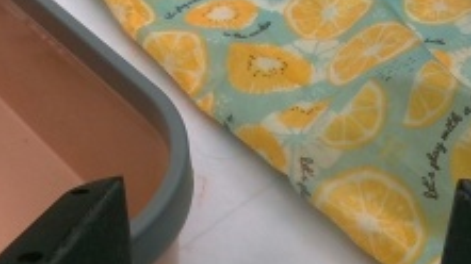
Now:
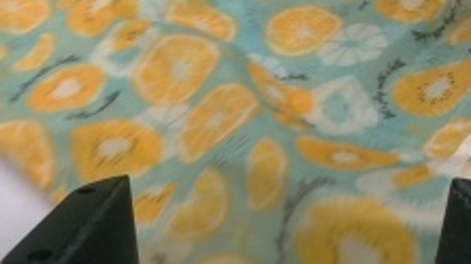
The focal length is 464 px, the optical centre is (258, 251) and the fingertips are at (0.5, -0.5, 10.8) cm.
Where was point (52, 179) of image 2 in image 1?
[202, 85]
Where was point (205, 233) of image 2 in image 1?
[356, 143]
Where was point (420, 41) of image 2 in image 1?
out of view
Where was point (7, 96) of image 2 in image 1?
[164, 13]
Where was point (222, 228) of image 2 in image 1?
[374, 141]
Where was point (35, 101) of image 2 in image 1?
[191, 18]
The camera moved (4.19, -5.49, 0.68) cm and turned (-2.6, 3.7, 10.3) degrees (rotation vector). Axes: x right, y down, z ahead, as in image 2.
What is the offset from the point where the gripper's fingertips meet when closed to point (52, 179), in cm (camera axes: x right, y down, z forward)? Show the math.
Match in image 1: (202, 85)
Lens distortion: small
Without the rotation = (202, 85) rotated by (2.6, -3.7, -10.3) degrees = (139, 75)
Shift in y = 75 - 179 = -104 px
Pixels from centre = 75 - 251 = -176 px
Depth = (focal length × move down - pixels from centre × move ahead) / shift = (464 × (-5.49) - (-176) × 0.68) / (-104) = (-2547.36 - (-119.68)) / (-104) = -2427.68 / (-104) = 23.3 cm
Right of the camera = (x - centre x) × depth / focal length = (52 - 258) × 23.3 / 464 = -10.3 cm
Down from the camera = (y - centre y) × depth / focal length = (179 - 251) × 23.3 / 464 = -3.6 cm
From the fingertips = (right, down, depth) - fingertips = (-10.3, -3.6, 23.3) - (0.5, -0.5, 10.8) = (-10.8, -3.1, 12.5) cm
If I closed now, would that point be between the fingertips? no
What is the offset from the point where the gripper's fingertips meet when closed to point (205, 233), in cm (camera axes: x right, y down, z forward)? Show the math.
Match in image 1: (356, 143)
Lens distortion: small
Without the rotation = (356, 143) rotated by (2.6, -3.7, -10.3) degrees = (304, 109)
Shift in y = 109 - 233 = -124 px
Pixels from centre = 109 - 251 = -142 px
Depth = (focal length × move down - pixels from centre × move ahead) / shift = (464 × (-5.49) - (-142) × 0.68) / (-124) = (-2547.36 - (-96.56)) / (-124) = -2450.8 / (-124) = 19.8 cm
Right of the camera = (x - centre x) × depth / focal length = (205 - 258) × 19.8 / 464 = -2.3 cm
Down from the camera = (y - centre y) × depth / focal length = (233 - 251) × 19.8 / 464 = -0.8 cm
From the fingertips = (right, down, depth) - fingertips = (-2.3, -0.8, 19.8) - (0.5, -0.5, 10.8) = (-2.8, -0.3, 9.0) cm
If I closed now, would that point be between the fingertips? no
